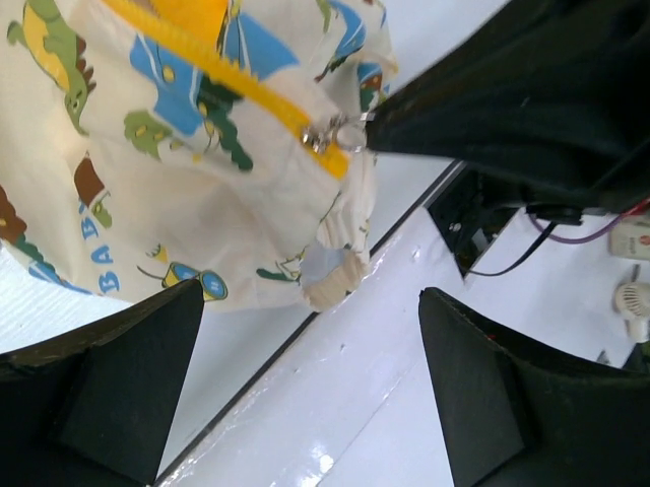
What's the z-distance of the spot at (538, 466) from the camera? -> 7.0 cm.
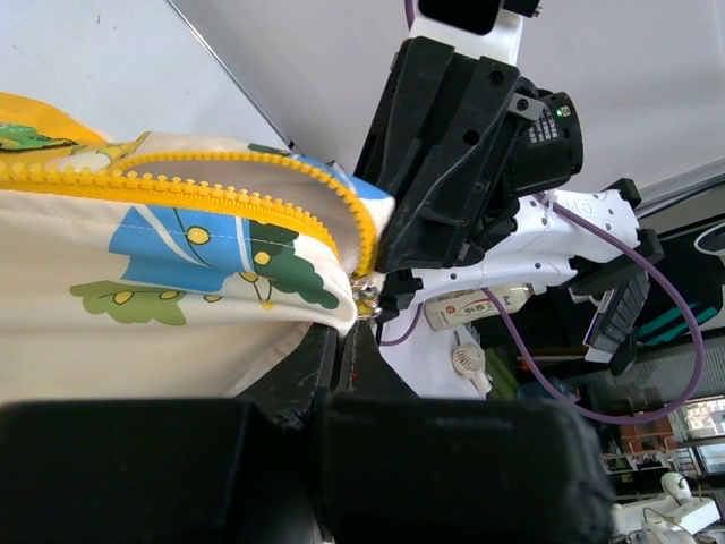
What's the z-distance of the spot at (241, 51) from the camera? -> 65.0 cm.
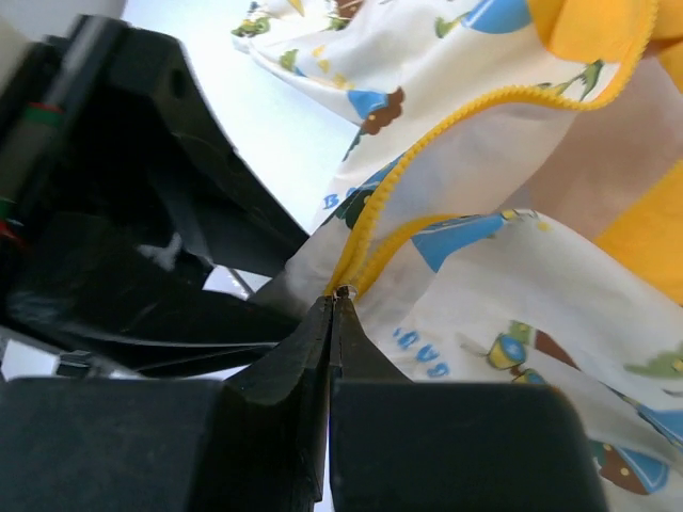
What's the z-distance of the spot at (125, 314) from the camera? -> 10.2 cm.
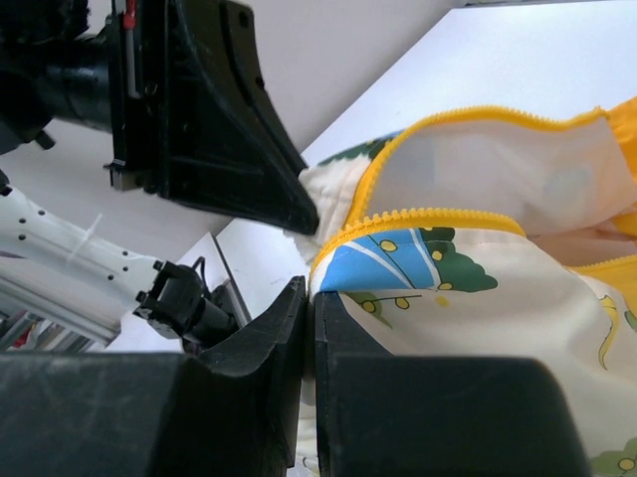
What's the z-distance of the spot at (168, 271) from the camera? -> 51.8 cm.
